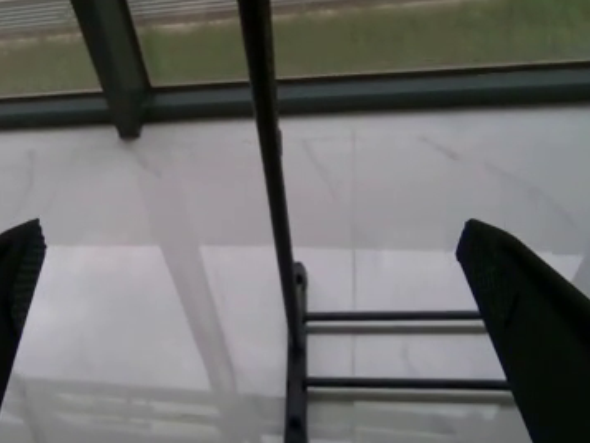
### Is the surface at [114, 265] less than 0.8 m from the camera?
nope

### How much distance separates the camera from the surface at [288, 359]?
1.06 m, roughly.

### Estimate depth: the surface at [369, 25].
That's 1.55 m.

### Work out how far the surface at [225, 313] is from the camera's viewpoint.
Roughly 1.18 m from the viewpoint.

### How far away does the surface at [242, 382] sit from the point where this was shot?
I'd say 1.07 m.

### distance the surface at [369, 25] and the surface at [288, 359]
Somewhere around 0.96 m.

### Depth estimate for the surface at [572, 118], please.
Maybe 1.59 m.

